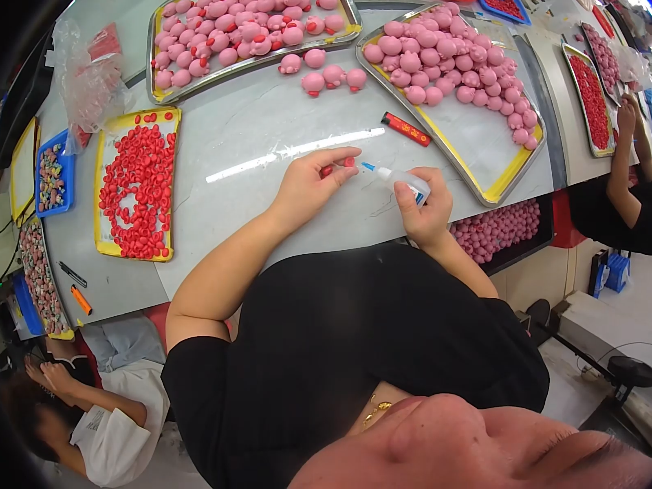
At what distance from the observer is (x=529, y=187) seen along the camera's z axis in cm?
36.9

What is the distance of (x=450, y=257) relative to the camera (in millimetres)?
322

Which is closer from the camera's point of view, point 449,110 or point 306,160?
point 306,160

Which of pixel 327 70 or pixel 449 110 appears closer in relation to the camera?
pixel 327 70

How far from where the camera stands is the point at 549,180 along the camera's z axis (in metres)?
0.36

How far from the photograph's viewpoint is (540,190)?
0.37 metres

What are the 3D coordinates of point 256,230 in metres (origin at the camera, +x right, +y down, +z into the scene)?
(-0.085, -0.017, 0.299)

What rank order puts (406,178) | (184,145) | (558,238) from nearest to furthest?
(406,178), (184,145), (558,238)

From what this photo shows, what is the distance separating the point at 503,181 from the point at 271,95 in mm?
410

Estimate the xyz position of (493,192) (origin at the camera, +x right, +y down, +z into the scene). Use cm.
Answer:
(28.7, -9.2, 35.4)

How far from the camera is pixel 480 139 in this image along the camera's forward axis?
0.34 m

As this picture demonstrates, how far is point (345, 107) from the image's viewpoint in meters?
0.33

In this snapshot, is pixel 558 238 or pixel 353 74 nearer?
pixel 353 74

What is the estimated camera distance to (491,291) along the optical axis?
13.83 inches

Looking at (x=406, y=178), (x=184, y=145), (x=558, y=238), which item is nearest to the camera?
(x=406, y=178)

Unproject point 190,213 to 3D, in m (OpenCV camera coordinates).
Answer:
(-0.211, -0.048, 0.346)

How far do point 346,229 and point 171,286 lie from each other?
31.6 cm

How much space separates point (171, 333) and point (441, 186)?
39.0 centimetres

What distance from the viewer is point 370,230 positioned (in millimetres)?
371

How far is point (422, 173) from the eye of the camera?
26.3 cm

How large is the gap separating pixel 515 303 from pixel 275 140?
1964 mm

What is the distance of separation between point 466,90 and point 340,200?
0.910 ft

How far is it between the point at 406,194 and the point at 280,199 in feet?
0.48
